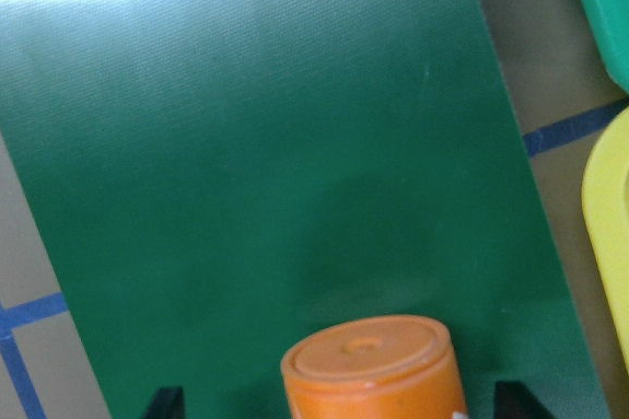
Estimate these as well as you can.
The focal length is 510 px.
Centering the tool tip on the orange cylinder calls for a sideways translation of 0.6 centimeters to the right.
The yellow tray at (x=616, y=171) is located 12.4 centimeters from the end effector's fingertips.
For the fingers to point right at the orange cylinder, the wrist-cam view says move up.
